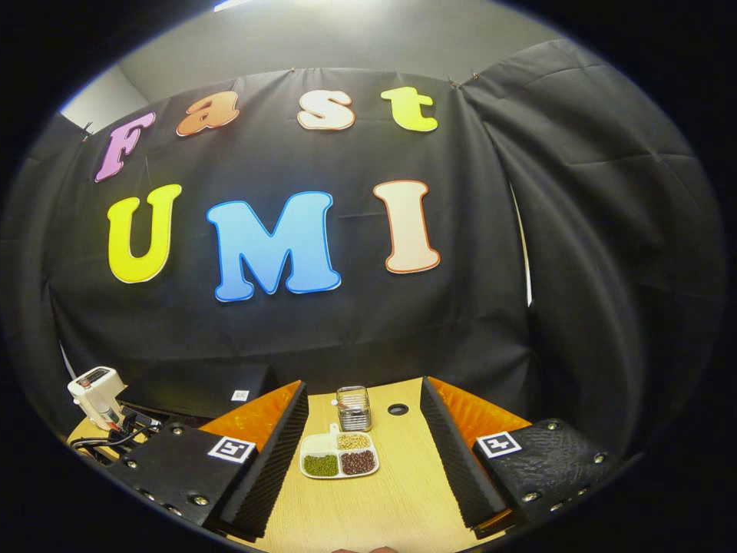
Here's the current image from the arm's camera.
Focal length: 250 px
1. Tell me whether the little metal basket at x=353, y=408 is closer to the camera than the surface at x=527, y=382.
yes
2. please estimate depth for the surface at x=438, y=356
approx. 74.7 cm
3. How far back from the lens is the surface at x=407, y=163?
approx. 71.6 cm
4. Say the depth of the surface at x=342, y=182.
approx. 66.6 cm
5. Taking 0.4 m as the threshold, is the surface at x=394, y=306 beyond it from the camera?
yes
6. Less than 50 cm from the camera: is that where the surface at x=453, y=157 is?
no
